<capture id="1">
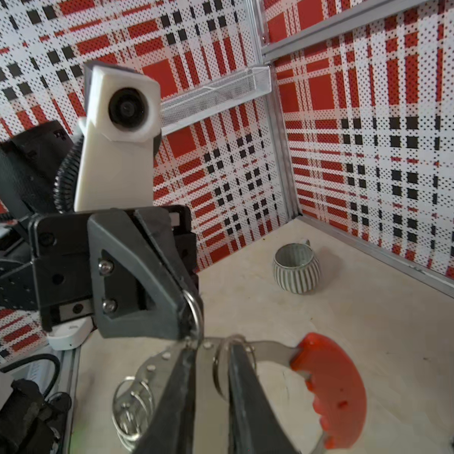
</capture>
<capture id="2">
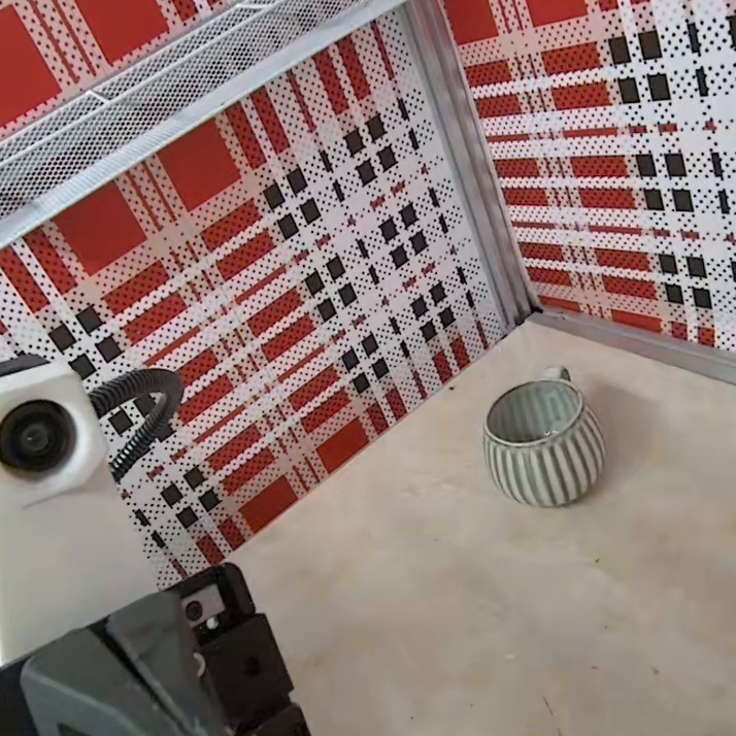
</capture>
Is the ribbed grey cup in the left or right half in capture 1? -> Right
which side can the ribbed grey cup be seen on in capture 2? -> Right
